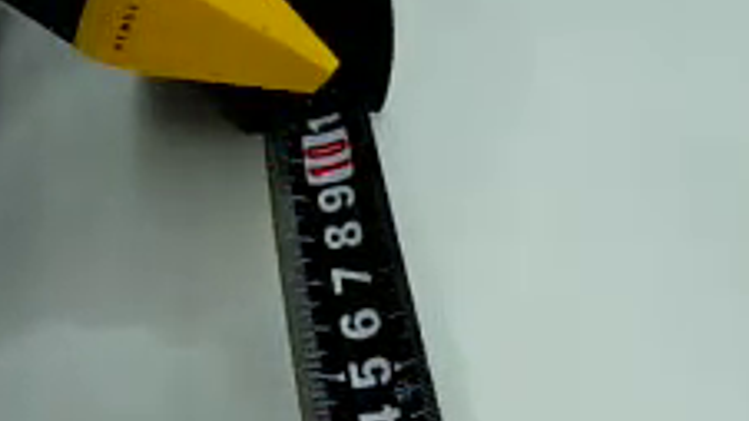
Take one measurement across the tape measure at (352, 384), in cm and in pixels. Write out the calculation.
Real size ≈ 2.3 cm
Edge pixels: (300, 397), (426, 367)
Size in pixels = √((426 - 300)² + (397 - 367)²) = 130 px
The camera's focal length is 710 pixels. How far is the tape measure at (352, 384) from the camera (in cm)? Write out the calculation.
Distance from the camera = focal length × real size / size in pixels = 710 × 2.3 / 130 = 12.6 cm
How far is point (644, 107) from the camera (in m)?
0.17
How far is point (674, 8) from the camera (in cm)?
18.0
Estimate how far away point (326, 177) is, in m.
0.14
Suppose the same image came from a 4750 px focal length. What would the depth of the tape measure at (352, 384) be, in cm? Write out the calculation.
Distance from the camera = focal length × real size / size in pixels = 4750 × 2.3 / 130 = 84.0 cm
